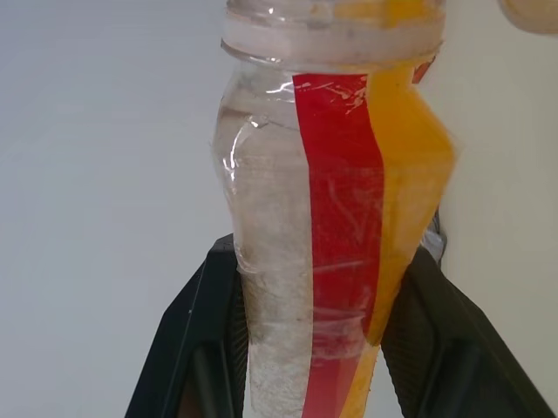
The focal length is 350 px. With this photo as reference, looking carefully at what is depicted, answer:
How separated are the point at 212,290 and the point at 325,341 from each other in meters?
0.03

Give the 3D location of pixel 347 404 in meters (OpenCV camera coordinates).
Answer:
(0.017, 0.051, 0.090)

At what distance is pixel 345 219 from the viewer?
62 mm

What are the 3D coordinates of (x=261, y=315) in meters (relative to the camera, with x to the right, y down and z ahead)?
(-0.004, 0.023, 0.077)

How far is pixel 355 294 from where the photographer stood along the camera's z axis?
70mm

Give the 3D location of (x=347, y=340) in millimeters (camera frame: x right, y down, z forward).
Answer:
(15, 30, 79)

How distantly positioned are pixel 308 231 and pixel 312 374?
4.3cm

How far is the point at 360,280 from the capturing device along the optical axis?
2.69 inches

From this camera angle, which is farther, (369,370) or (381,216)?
(369,370)

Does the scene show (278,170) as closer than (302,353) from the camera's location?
Yes

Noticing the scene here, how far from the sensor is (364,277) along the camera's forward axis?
0.07 metres

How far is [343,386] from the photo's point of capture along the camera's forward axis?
86 mm

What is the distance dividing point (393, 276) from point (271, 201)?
0.094 feet

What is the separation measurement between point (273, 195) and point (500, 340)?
2.02 inches

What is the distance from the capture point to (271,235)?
66 mm

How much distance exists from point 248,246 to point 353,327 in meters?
0.03

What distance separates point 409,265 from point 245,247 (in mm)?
33

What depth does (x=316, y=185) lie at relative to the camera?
0.197 feet

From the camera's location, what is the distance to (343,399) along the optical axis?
0.09m

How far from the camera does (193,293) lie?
66 mm

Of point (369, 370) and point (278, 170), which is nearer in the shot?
point (278, 170)
